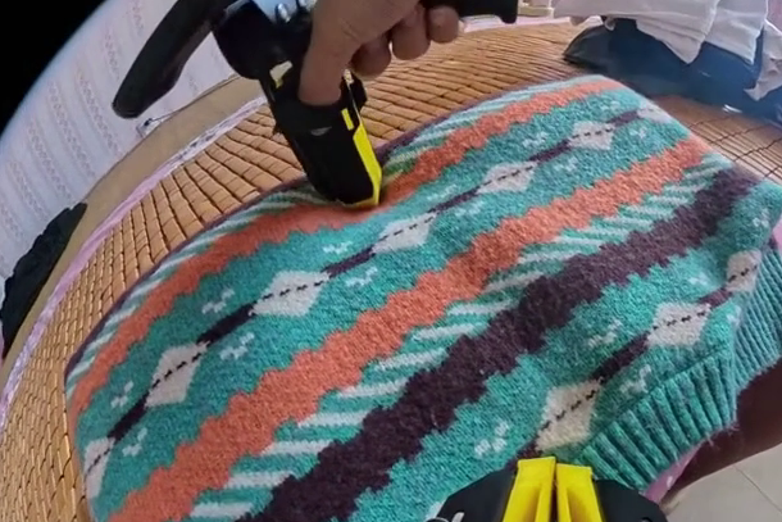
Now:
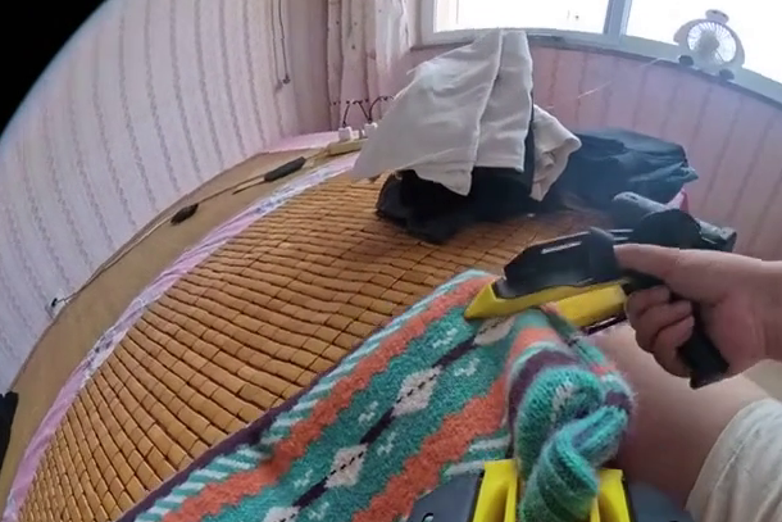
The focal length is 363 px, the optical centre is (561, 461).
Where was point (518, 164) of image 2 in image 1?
[748, 56]
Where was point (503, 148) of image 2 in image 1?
[736, 35]
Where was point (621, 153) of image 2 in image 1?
out of view
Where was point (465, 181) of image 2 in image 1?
[692, 50]
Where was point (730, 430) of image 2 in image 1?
out of view
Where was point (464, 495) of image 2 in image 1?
moved
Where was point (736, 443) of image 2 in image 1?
out of view
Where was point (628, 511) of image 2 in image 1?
moved
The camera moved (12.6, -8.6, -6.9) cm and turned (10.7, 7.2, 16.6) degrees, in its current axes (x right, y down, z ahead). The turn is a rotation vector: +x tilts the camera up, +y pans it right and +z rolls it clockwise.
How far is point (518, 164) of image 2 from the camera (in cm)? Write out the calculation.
Same point in image 1: (748, 56)
Lens distortion: too large to triangulate
Estimated depth ≈ 45.3 cm
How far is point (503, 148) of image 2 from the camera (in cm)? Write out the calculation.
Same point in image 1: (736, 35)
Lens distortion: too large to triangulate
Estimated depth ≈ 43.8 cm
